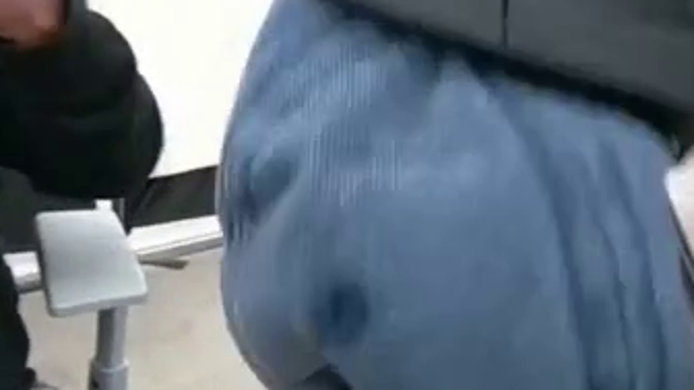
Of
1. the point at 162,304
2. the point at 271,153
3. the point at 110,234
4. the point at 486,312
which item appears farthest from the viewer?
the point at 162,304

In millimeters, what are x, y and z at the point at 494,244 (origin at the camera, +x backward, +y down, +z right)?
(-96, 7, 22)

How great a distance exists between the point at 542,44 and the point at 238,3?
8.100 feet

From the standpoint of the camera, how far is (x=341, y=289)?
0.102m

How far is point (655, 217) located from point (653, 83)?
0.85 inches

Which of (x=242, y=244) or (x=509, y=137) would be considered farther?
(x=242, y=244)

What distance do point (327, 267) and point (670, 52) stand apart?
0.211 feet

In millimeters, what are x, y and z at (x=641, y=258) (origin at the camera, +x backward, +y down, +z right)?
(-94, 9, 45)

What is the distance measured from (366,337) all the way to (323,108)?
0.040 metres

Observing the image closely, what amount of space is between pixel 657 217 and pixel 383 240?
0.043 meters

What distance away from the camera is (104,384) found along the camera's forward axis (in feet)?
3.050

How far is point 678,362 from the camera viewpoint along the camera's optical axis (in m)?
0.092

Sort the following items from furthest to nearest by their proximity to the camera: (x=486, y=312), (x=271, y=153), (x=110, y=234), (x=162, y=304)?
(x=162, y=304), (x=110, y=234), (x=271, y=153), (x=486, y=312)

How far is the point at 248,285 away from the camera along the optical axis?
120 mm

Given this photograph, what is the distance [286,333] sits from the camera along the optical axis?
11.1 centimetres

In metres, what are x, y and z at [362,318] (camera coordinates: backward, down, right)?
(-0.100, 0.019, 0.003)

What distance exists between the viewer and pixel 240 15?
2486 millimetres

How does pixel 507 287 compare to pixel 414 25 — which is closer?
pixel 507 287

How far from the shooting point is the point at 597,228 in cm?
9.7

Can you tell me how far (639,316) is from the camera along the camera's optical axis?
3.63 inches

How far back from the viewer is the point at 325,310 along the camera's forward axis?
104 millimetres

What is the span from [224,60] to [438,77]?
8.134 ft

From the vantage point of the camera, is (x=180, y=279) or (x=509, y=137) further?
(x=180, y=279)
